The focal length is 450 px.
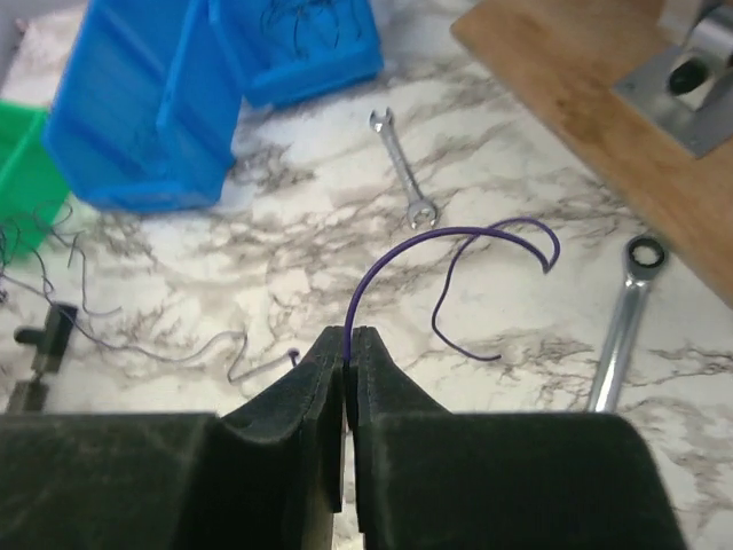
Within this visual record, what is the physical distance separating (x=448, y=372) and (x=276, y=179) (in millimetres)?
274

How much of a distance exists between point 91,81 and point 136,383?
1.077ft

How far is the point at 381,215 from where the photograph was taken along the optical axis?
0.44 meters

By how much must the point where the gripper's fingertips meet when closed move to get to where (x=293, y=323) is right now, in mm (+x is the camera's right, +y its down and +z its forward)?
(-66, 24, 279)

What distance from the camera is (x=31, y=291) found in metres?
0.53

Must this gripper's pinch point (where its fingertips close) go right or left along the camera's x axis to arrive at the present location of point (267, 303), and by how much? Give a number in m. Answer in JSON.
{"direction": "left", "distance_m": 0.094}

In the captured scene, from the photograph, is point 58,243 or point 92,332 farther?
point 58,243

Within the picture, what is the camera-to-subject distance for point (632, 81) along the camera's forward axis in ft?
1.31

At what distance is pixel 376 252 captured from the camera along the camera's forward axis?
42.9 cm

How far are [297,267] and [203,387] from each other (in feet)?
0.48

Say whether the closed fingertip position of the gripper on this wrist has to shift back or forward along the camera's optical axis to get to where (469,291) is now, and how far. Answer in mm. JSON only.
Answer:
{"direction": "forward", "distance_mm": 245}

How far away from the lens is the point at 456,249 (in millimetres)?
410

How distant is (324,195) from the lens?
465mm

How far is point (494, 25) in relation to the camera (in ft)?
1.52

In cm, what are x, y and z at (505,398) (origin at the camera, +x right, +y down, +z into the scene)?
(10.9, 9.7, 35.9)

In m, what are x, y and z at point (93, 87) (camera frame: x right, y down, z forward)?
(-0.302, -0.208, 0.486)

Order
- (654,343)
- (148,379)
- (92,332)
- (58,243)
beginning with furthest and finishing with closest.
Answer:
1. (58,243)
2. (92,332)
3. (148,379)
4. (654,343)

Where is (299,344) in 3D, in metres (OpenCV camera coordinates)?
(-0.066, 0.062, 0.421)

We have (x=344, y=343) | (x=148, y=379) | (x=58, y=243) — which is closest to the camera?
(x=344, y=343)

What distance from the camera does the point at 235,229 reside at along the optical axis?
0.48 metres

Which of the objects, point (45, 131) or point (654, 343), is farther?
point (45, 131)

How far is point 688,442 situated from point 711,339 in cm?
7.9

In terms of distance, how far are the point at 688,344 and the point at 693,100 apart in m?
0.20

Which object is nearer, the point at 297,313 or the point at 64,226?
the point at 297,313

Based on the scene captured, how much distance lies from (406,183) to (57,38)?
635mm

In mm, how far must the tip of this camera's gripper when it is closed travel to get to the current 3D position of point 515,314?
263

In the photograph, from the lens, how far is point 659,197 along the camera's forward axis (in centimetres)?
36.4
